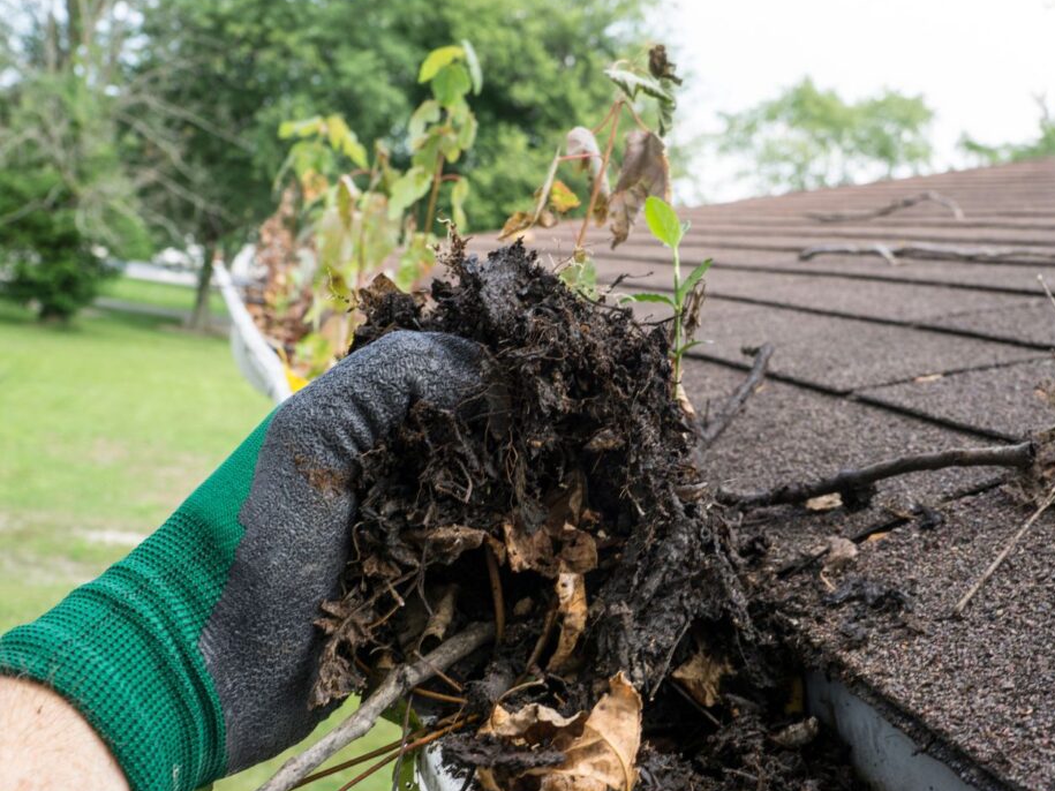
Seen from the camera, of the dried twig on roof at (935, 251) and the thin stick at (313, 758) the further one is the dried twig on roof.
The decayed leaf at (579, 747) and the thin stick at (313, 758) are five inches apart.
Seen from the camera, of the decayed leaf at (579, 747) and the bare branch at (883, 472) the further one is the bare branch.
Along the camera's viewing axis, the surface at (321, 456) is twenty-nine inches out.
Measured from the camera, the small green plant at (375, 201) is fifty-six inches away.
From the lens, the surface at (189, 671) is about twenty-eight inches away.
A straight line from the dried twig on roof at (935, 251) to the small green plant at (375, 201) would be twenty-six inches long.
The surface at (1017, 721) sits twenty-six inches from the camera.
